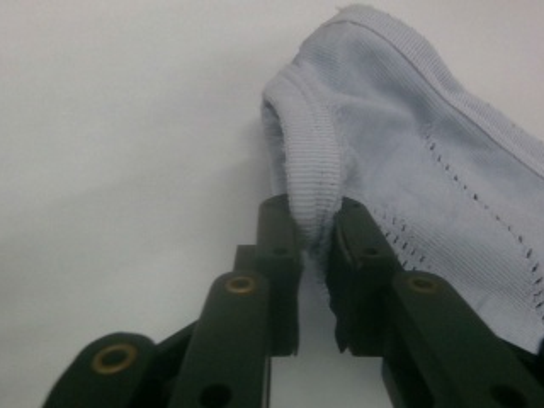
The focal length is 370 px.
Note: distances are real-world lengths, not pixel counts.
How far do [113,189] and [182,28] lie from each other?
3.62 inches

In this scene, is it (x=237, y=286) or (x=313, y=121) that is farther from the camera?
(x=313, y=121)

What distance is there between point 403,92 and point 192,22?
11.1 cm

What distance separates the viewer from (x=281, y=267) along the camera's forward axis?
0.256 ft

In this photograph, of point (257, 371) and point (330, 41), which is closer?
point (257, 371)

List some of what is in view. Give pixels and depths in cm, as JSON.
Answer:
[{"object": "garment", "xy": [437, 145], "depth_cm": 16.7}]

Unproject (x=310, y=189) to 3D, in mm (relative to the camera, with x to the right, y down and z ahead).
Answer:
(11, -4, 102)

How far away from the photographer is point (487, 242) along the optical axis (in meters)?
0.149

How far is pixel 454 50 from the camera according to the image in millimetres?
235

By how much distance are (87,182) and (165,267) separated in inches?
1.83

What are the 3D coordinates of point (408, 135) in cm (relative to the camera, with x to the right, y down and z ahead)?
(6.1, -3.1, 16.4)

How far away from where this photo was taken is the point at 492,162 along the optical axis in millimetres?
166

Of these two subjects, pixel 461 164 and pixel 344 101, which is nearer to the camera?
pixel 344 101

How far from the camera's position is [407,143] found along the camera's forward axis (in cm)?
16.4

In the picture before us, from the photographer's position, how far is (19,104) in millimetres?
150

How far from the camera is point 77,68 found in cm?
16.2

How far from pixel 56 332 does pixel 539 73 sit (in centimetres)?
31.5

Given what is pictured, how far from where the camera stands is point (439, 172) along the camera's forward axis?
165 mm
